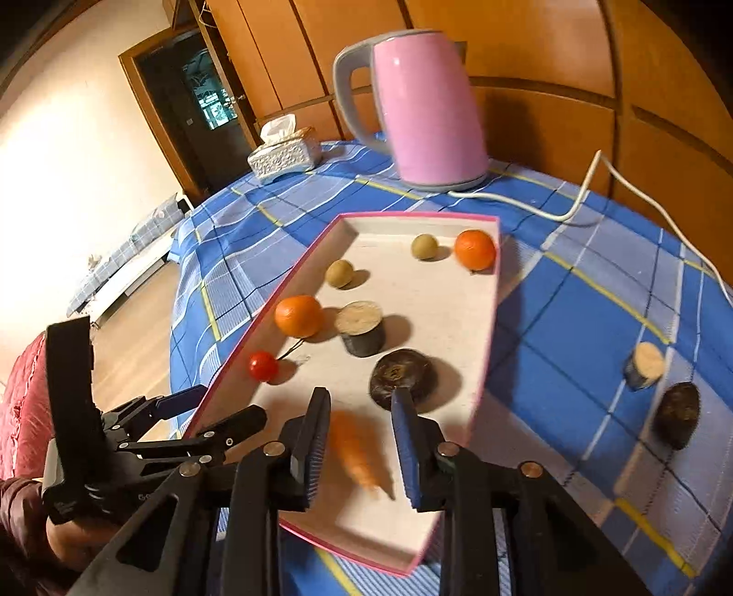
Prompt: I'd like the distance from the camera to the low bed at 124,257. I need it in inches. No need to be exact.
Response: Roughly 69 inches.

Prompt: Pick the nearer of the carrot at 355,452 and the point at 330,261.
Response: Going with the carrot at 355,452.

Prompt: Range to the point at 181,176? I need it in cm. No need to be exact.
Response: 202 centimeters or so.

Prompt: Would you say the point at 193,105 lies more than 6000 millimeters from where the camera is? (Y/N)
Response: N

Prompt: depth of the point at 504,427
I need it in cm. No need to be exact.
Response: Roughly 16 centimeters.

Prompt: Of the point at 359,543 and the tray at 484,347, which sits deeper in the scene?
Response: That would be the tray at 484,347.

